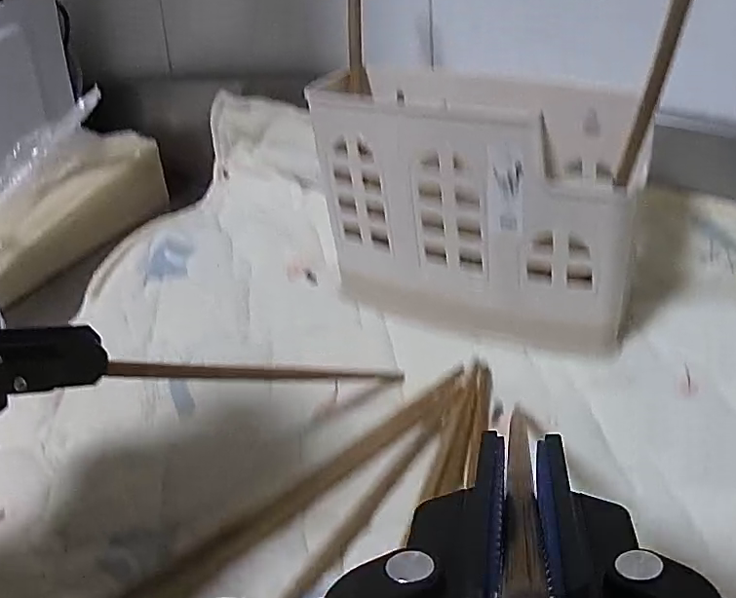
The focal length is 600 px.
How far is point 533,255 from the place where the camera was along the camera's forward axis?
30.9 cm

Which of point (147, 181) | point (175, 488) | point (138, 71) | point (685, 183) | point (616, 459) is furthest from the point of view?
point (138, 71)

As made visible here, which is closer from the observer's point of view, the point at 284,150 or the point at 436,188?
the point at 436,188

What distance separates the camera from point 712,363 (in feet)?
1.01

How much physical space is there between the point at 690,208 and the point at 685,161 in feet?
0.10

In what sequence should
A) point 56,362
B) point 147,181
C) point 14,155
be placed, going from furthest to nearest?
point 147,181 > point 14,155 > point 56,362

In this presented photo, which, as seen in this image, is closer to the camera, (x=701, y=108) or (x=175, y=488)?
(x=175, y=488)

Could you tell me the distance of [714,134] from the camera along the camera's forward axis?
12.60 inches

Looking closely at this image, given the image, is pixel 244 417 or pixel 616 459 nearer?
pixel 616 459

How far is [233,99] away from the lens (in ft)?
1.65

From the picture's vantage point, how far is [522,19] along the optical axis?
0.38 m

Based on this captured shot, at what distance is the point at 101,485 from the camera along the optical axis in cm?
29.8

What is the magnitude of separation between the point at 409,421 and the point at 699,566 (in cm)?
16.0

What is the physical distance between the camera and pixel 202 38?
558 mm

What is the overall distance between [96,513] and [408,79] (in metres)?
0.31

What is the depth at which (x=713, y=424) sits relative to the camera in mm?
271

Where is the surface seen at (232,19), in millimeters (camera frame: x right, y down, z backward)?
(-142, -263, -525)

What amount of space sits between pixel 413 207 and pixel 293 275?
137mm

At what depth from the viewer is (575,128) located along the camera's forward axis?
313mm

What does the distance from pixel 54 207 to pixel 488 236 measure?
0.42 m

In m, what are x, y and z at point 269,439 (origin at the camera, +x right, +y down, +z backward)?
(-0.055, 0.074, -0.314)

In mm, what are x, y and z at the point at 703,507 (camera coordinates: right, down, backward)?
(149, 98, -232)

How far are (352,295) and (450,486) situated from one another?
0.17 meters
